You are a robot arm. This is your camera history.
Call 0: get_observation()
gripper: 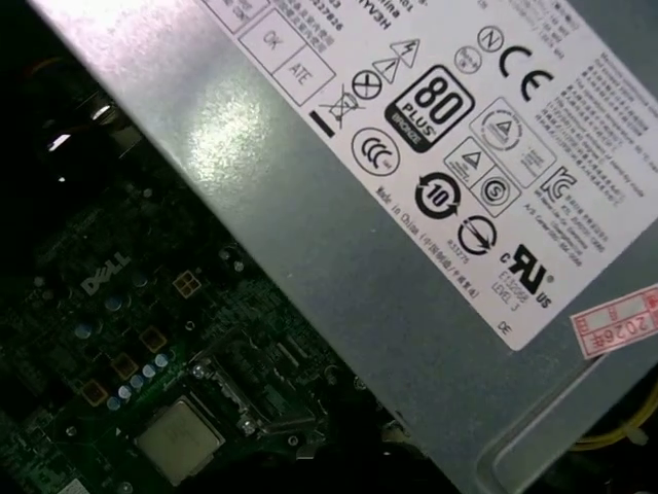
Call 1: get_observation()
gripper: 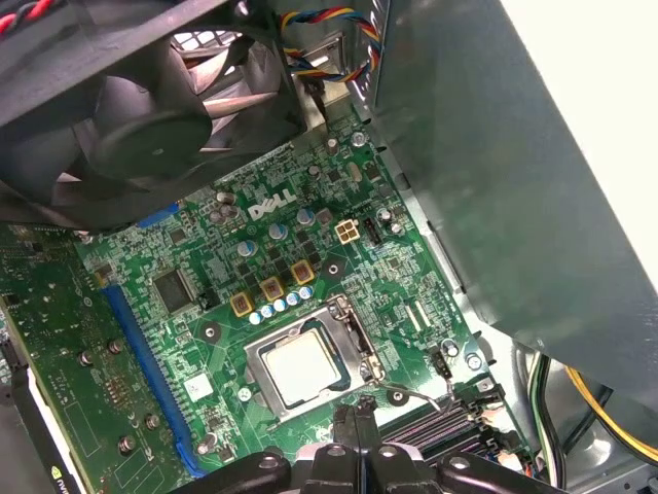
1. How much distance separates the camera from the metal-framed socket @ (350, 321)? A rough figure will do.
approx. 8 inches
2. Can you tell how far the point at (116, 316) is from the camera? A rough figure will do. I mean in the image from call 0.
approx. 8 inches
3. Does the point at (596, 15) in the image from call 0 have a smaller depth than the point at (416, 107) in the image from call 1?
yep
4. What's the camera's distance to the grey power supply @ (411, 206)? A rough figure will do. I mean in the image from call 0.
approx. 2 inches
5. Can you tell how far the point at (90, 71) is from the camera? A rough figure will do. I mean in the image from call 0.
approx. 2 inches
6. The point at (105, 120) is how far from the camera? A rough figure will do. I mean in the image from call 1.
approx. 4 inches
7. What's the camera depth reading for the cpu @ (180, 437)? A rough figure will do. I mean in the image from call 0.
approx. 7 inches
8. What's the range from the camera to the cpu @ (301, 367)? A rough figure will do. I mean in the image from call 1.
approx. 8 inches
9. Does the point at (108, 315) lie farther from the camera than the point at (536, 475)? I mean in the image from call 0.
yep
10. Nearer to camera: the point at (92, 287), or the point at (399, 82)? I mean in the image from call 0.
the point at (399, 82)
